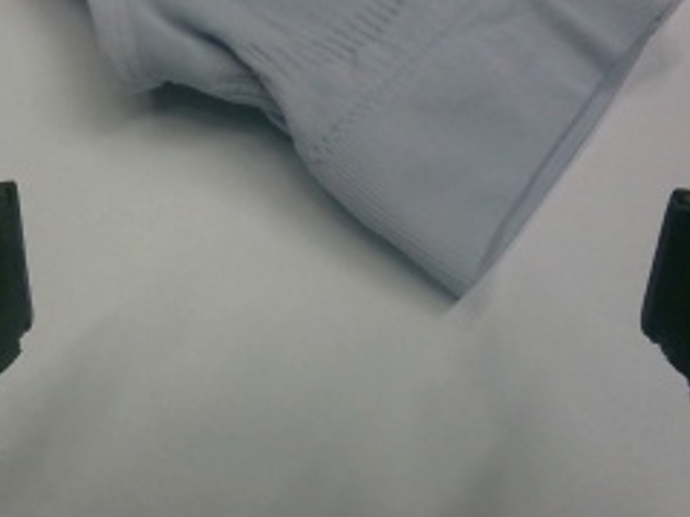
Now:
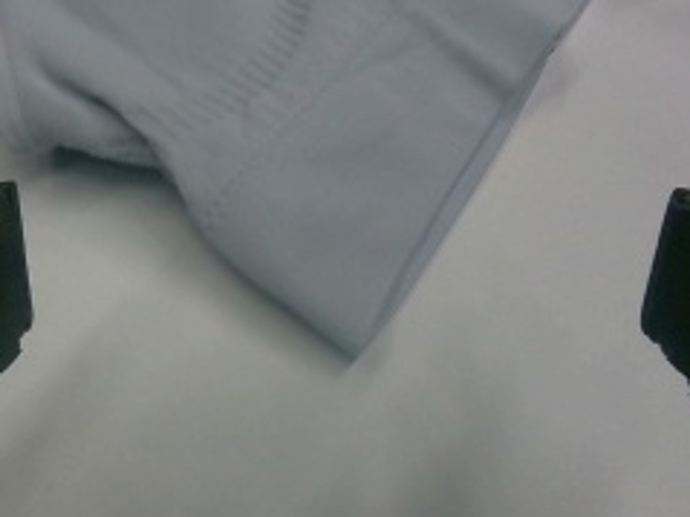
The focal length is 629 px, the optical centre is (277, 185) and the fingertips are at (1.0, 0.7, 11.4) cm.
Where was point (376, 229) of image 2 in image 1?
[479, 180]
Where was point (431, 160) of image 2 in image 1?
[532, 121]
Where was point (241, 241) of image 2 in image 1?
[349, 175]
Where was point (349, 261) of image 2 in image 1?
[453, 206]
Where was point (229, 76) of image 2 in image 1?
[335, 26]
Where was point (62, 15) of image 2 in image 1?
out of view
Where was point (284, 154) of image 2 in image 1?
[391, 100]
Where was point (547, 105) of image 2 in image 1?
[648, 82]
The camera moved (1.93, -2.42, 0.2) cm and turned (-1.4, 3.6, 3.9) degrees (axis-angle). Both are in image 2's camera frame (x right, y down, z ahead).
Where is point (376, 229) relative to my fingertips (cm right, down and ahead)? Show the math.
In image 1: (479, 180)
Lens distortion: small
Without the rotation = (479, 180) rotated by (1.4, -3.6, -3.9) degrees = (435, 153)
Shift in y = 153 - 229 = -76 px
Pixels from centre = 153 - 185 = -32 px
Depth = (focal length · move down - pixels from centre · move ahead) / shift = (629 · (-2.42) - (-32) · 0.2) / (-76) = (-1522.18 - (-6.4)) / (-76) = -1515.78 / (-76) = 19.9 cm
Right of the camera = (x - centre x) · depth / focal length = (376 - 277) · 19.9 / 629 = 3.1 cm
Down from the camera = (y - centre y) · depth / focal length = (229 - 185) · 19.9 / 629 = 1.4 cm
From the fingertips = (right, down, depth) - fingertips = (3.1, 1.4, 19.9) - (1.0, 0.7, 11.4) = (2.1, 0.7, 8.5) cm
Between the fingers? no
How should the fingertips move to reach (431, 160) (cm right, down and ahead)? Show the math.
In image 1: (532, 121)
Lens distortion: small
Without the rotation = (532, 121) rotated by (1.4, -3.6, -3.9) degrees = (482, 92)
Shift in y = 92 - 160 = -68 px
Pixels from centre = 92 - 185 = -93 px
Depth = (focal length · move down - pixels from centre · move ahead) / shift = (629 · (-2.42) - (-93) · 0.2) / (-68) = (-1522.18 - (-18.6)) / (-68) = -1503.58 / (-68) = 22.1 cm
Right of the camera = (x - centre x) · depth / focal length = (431 - 277) · 22.1 / 629 = 5.4 cm
Down from the camera = (y - centre y) · depth / focal length = (160 - 185) · 22.1 / 629 = -0.9 cm
From the fingertips = (right, down, depth) - fingertips = (5.4, -0.9, 22.1) - (1.0, 0.7, 11.4) = (4.4, -1.6, 10.7) cm
Between the fingers? no
